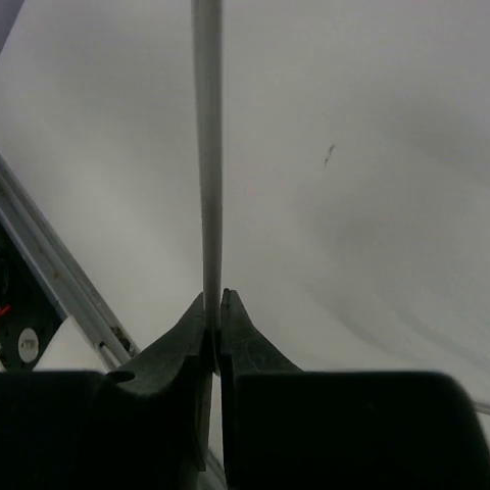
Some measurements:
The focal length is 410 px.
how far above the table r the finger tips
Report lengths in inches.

3.6 inches.

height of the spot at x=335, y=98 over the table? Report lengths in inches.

0.0 inches.

